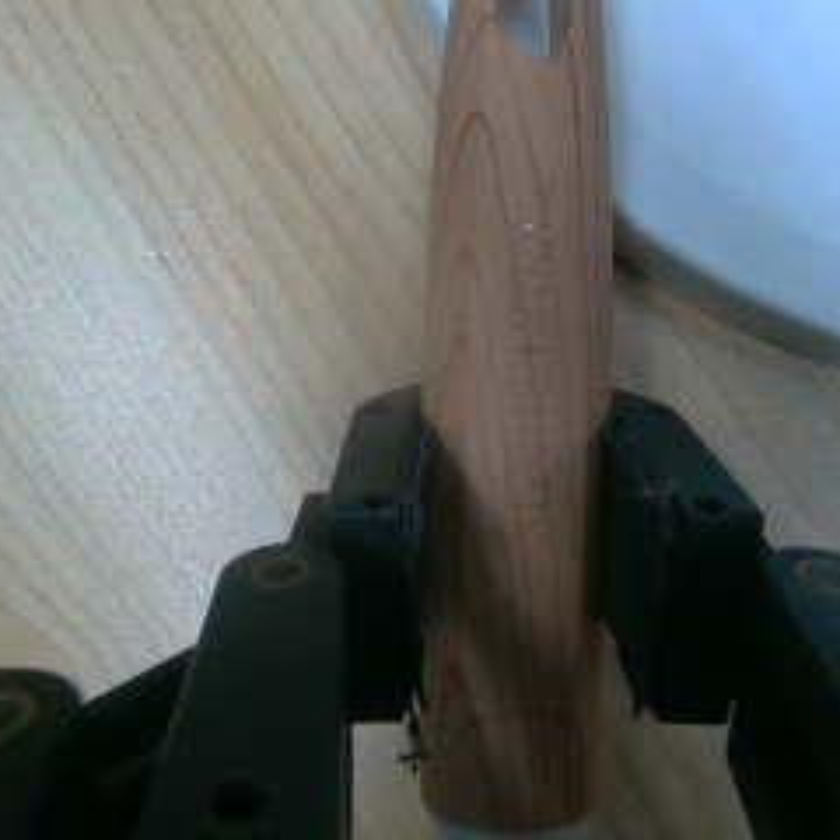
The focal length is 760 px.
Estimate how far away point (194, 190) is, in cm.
12.0
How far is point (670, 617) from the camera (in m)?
0.077
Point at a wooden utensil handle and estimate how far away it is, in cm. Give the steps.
Pixel: (519, 222)
Endpoints: (426, 411), (601, 418)
Apparent size = sqrt((601 - 426)**2 + (418 - 411)**2) = 175 px
Physical size ~ 2.1 cm
Depth = focal length * physical size / apparent size = 760 * 2.1 / 175 = 9.1 cm
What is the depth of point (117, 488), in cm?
11.8
